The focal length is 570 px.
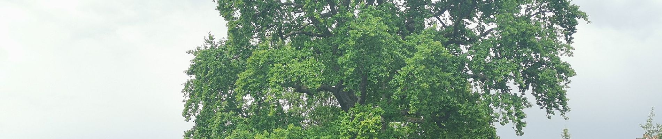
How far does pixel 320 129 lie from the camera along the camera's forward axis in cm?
2614

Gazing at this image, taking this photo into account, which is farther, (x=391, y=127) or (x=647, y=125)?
(x=647, y=125)

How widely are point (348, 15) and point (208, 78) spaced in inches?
293

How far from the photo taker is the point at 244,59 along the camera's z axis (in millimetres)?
27250

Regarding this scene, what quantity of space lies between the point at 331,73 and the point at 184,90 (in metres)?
9.04

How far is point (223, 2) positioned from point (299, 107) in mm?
9982

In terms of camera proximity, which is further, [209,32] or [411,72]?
[209,32]

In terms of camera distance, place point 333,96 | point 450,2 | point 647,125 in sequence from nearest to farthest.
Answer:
point 450,2, point 333,96, point 647,125

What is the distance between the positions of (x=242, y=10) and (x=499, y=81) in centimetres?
1189

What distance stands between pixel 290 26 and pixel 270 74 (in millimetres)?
4566

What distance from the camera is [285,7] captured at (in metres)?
28.2

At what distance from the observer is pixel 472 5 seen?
28391 mm

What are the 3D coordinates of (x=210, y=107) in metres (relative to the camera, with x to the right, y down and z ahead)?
(-5.64, 1.78, 26.97)

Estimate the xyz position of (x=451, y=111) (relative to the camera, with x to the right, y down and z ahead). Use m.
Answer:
(5.67, 1.98, 27.02)

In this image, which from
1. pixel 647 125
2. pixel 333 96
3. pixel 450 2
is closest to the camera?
pixel 450 2

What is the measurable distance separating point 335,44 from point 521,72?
343 inches

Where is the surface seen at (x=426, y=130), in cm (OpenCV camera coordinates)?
(503, 322, 3005)

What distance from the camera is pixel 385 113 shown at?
2680 cm

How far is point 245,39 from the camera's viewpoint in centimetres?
2711

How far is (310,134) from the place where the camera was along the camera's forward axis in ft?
81.7

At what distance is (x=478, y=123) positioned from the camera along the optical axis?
27219mm

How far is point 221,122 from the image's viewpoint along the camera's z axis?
26297 mm
